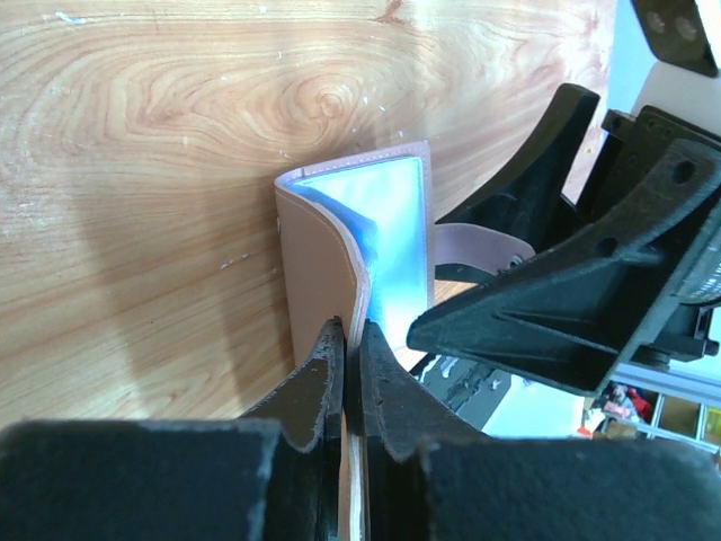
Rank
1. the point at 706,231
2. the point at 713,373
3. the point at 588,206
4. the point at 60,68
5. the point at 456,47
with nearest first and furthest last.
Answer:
the point at 60,68 → the point at 706,231 → the point at 588,206 → the point at 456,47 → the point at 713,373

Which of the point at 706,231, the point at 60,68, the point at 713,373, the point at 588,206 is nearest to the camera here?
the point at 60,68

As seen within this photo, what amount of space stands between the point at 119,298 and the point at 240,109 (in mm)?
76

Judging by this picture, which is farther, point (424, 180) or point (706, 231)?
point (424, 180)

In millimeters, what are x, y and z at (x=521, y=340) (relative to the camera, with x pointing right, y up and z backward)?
(64, -28, -194)

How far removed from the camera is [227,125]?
16.8cm

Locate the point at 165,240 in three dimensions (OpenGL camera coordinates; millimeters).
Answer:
(-63, 10, -156)

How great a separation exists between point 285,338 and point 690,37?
191 millimetres

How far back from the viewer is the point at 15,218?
4.77 inches

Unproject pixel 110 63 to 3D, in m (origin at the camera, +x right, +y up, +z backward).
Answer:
(-0.069, 0.057, -0.133)

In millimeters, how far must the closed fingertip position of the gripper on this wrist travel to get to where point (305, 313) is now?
33

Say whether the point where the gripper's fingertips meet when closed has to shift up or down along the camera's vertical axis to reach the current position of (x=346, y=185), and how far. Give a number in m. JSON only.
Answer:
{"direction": "up", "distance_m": 0.053}

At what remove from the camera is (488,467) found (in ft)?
0.11

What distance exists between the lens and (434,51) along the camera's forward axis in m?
0.27

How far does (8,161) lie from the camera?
118mm

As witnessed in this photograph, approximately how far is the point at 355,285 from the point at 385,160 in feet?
0.28

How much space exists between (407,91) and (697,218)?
15.0 cm

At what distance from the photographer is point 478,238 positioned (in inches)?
9.21

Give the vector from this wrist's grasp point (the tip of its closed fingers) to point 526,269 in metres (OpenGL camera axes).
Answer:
(0.063, 0.019, -0.030)

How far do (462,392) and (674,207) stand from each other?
261 millimetres

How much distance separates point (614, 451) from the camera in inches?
1.32

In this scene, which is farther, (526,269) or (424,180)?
(424,180)

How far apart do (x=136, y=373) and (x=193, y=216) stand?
0.178 feet

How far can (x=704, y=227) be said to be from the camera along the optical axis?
0.15m

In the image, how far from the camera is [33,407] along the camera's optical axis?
132 mm

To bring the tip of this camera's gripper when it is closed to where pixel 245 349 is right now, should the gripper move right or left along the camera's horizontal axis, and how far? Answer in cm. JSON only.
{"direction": "left", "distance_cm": 4.4}
